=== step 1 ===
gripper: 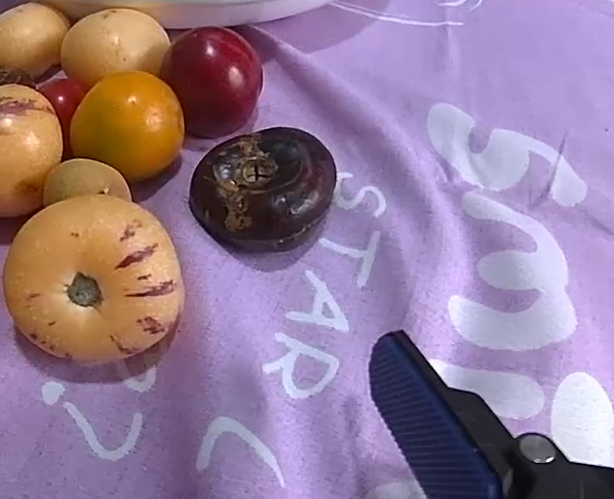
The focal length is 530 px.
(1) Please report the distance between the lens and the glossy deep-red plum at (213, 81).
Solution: 17.9 cm
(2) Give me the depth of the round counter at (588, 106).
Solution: 24.9 cm
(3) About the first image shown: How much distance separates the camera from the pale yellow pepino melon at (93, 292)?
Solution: 12.3 cm
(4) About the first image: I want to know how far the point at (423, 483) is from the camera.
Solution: 9.4 cm
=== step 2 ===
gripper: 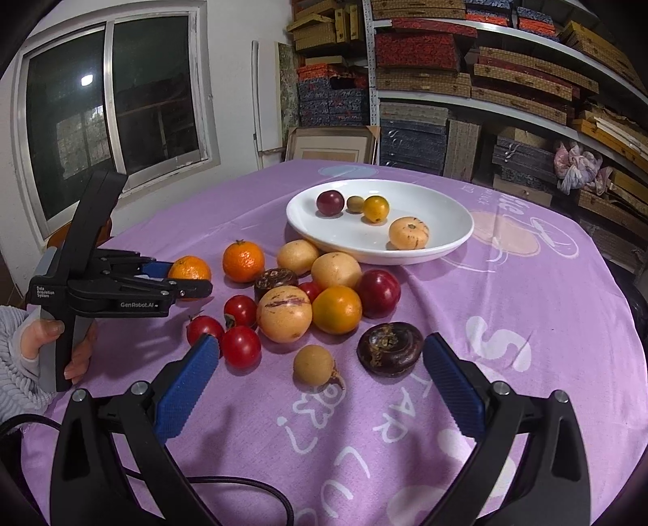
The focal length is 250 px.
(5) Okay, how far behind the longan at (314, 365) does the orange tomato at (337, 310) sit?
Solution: 2.9 cm
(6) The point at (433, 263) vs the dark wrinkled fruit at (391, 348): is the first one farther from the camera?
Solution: Yes
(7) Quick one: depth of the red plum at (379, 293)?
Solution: 19.4 cm
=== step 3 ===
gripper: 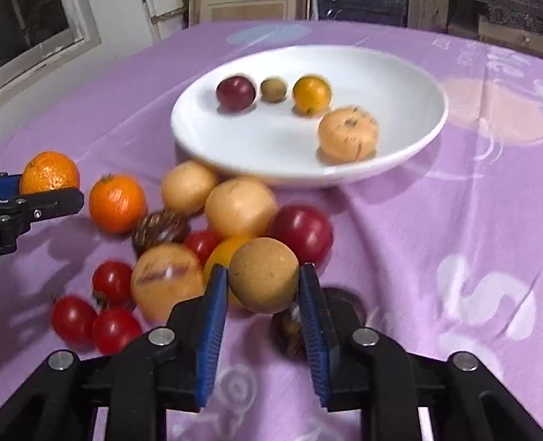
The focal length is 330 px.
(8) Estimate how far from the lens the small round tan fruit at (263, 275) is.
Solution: 11.8 cm
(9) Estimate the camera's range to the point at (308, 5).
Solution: 113.8 cm
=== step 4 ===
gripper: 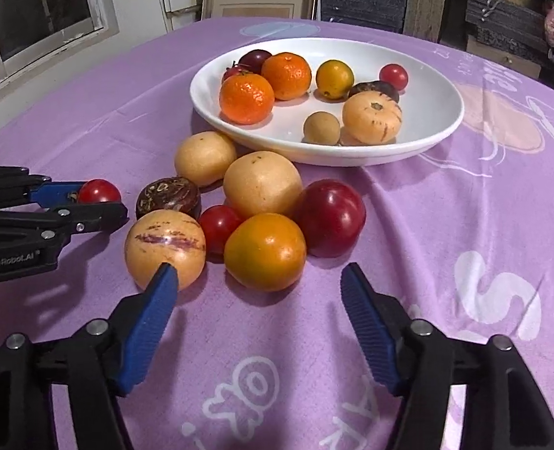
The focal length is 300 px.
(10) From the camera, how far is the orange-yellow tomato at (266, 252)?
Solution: 13.3 cm
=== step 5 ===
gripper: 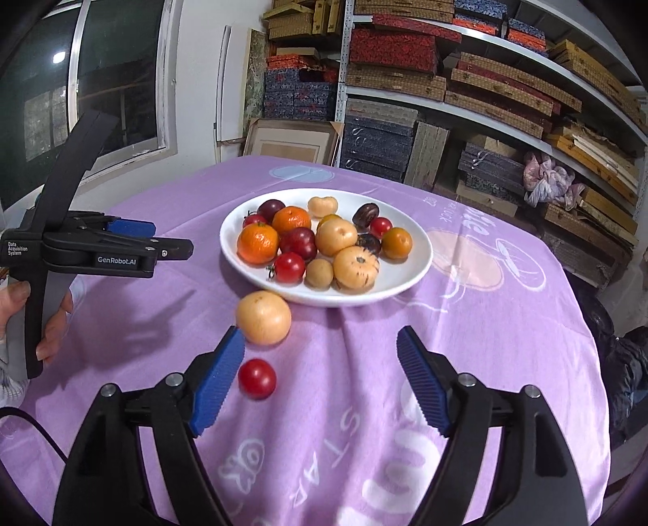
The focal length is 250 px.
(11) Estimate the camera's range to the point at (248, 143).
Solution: 146.0 cm
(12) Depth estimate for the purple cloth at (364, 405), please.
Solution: 15.9 cm
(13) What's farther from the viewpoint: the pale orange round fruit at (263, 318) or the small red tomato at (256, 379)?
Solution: The pale orange round fruit
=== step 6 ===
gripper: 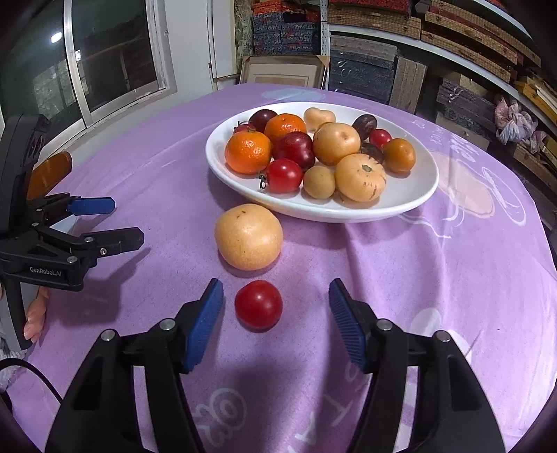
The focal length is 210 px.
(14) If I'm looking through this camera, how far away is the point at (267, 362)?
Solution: 10.8 cm
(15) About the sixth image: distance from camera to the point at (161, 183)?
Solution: 22.9 cm
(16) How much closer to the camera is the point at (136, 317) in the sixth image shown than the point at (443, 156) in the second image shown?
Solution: 102.4 cm
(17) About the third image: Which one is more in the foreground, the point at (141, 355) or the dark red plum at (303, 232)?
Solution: The point at (141, 355)
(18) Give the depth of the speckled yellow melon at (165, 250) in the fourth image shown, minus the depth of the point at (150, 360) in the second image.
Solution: -4.6 cm
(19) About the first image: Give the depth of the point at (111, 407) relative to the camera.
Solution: 13.2 cm
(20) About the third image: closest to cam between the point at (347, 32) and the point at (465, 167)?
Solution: The point at (465, 167)
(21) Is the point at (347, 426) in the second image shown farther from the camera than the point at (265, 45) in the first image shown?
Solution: No
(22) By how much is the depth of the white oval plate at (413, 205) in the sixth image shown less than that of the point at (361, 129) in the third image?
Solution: 9.7 cm
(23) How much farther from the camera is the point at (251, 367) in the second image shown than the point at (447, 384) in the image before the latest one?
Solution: 10.5 cm
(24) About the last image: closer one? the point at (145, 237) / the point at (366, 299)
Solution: The point at (366, 299)
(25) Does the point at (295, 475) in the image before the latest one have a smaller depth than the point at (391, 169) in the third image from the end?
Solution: Yes
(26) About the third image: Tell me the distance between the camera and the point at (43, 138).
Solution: 39.8 cm
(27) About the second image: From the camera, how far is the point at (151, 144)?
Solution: 105.0 cm
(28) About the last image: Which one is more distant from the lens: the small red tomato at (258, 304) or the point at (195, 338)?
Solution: The small red tomato at (258, 304)
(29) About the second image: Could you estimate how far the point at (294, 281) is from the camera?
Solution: 23.0 cm
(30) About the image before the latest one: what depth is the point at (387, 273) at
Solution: 27.9 cm
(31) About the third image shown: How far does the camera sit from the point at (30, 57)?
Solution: 99.0 cm
